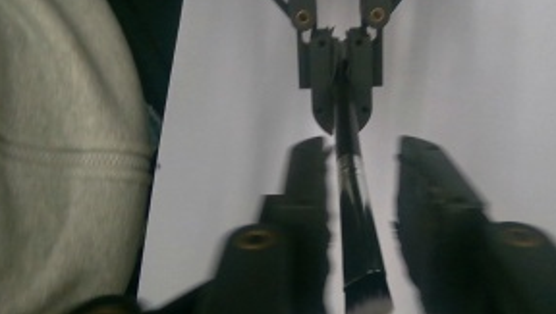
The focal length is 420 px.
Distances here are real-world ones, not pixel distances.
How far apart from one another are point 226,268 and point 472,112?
0.20 metres

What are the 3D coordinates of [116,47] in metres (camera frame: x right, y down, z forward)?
(-0.125, -0.087, 0.342)

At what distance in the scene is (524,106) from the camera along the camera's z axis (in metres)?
0.22

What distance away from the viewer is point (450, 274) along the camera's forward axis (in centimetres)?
7.7

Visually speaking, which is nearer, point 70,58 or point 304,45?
point 304,45

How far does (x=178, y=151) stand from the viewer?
26.4 cm

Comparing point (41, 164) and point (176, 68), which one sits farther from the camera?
point (41, 164)

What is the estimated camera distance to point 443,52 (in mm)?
234

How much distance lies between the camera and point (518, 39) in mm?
226

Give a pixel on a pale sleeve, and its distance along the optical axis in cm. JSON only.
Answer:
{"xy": [22, 153], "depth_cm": 28.8}

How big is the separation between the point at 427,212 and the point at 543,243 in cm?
2.1

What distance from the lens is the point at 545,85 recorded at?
0.22 m

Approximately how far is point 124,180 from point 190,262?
84 millimetres

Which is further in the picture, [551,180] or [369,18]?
[551,180]

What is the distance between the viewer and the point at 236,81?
26.0 centimetres

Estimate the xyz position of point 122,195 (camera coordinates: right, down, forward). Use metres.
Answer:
(-0.105, 0.026, 0.301)

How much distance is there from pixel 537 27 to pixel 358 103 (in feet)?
0.47

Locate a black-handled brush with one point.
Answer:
(361, 289)

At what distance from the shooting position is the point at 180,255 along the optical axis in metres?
0.26
